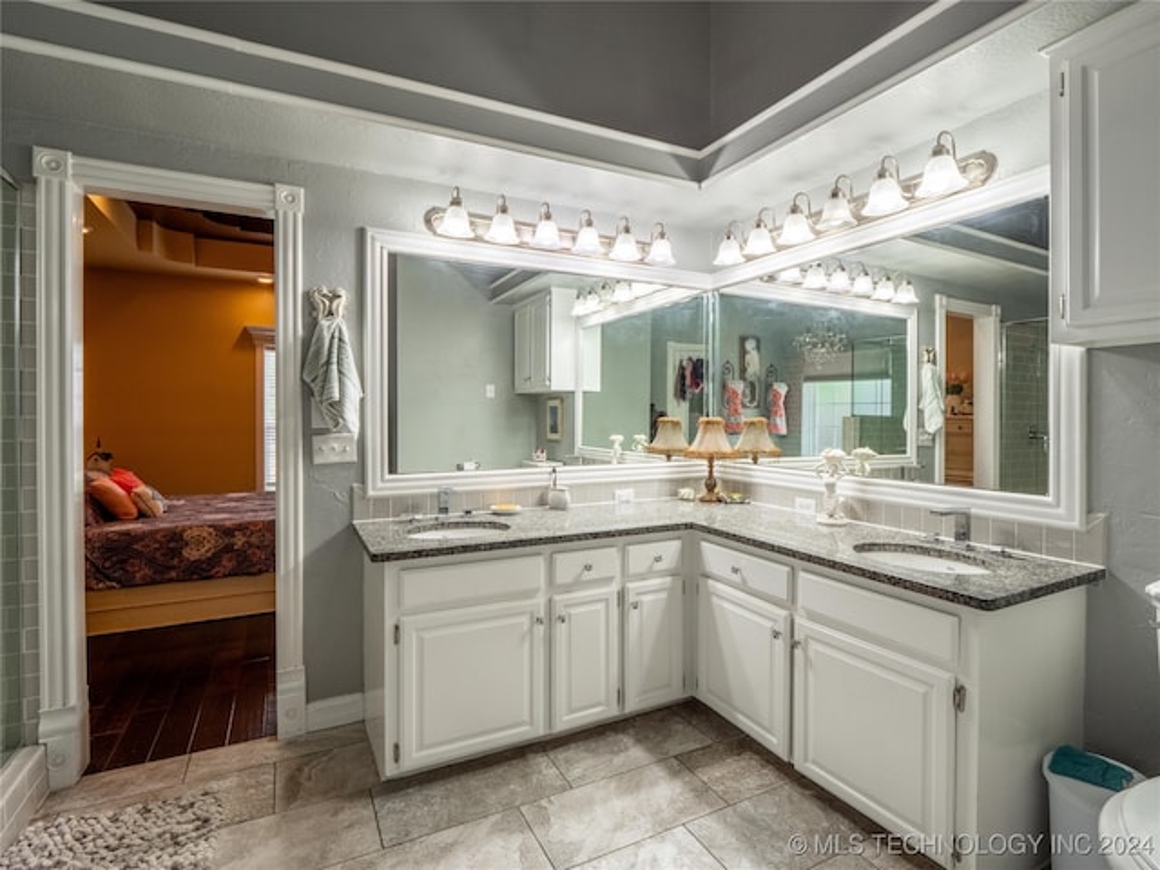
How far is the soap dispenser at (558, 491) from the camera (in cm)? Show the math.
Edge pixels: (557, 467), (557, 510)
True size ≈ 20.7 cm
Size in pixels = 510 − 467 = 43 px
Focal length ≈ 590 px
Depth = focal length × true size / size in pixels = 590 × 20.7 / 43 = 284.0 cm
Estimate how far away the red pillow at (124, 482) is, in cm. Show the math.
Edge pixels: (113, 468), (137, 489)
True size ≈ 20.5 cm
Size in pixels = √((137 − 113)² + (489 − 468)²) = 32 px
Depth = focal length × true size / size in pixels = 590 × 20.5 / 32 = 378.0 cm
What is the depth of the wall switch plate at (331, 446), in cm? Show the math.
Edge pixels: (311, 448), (357, 448)
True size ≈ 19.1 cm
Size in pixels = 357 − 311 = 46 px
Depth = focal length × true size / size in pixels = 590 × 19.1 / 46 = 245.0 cm
